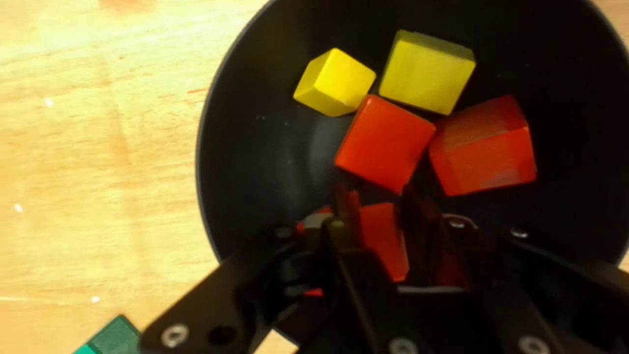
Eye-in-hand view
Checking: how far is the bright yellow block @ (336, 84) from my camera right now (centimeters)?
about 16 cm
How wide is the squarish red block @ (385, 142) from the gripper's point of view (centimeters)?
about 4 cm
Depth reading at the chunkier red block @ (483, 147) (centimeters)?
about 16 cm
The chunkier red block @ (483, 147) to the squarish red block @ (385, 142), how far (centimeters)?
about 4 cm
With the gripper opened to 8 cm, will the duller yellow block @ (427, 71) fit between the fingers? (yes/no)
yes
